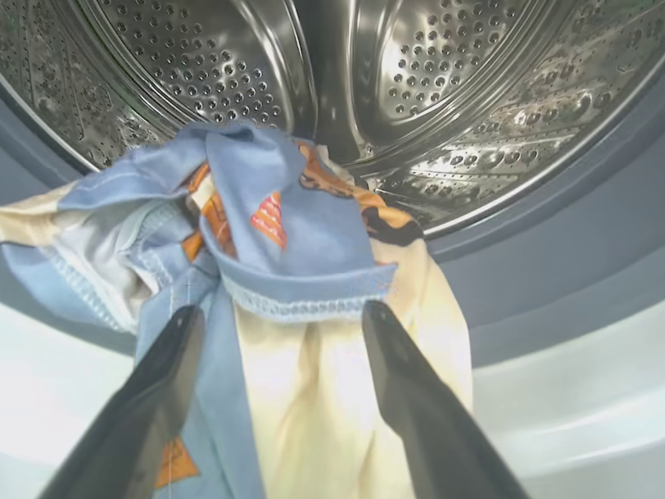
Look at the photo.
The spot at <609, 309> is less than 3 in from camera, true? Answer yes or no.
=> No.
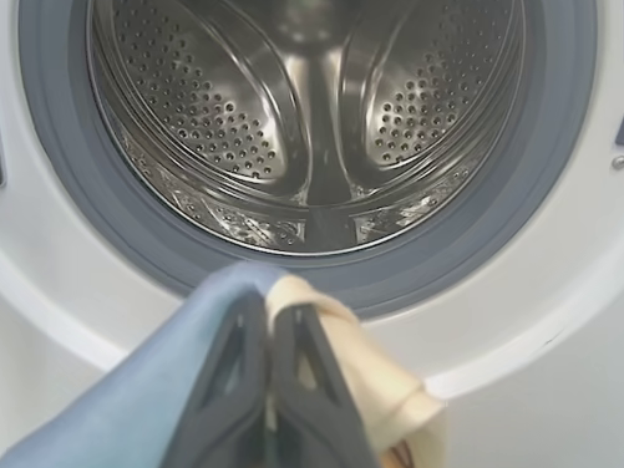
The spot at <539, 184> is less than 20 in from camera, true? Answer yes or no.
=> Yes.
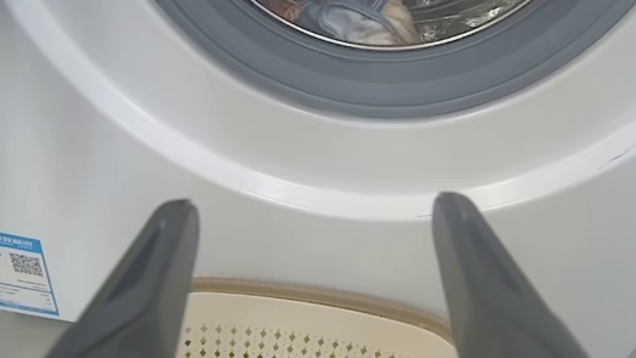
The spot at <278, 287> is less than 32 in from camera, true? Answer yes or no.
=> Yes.
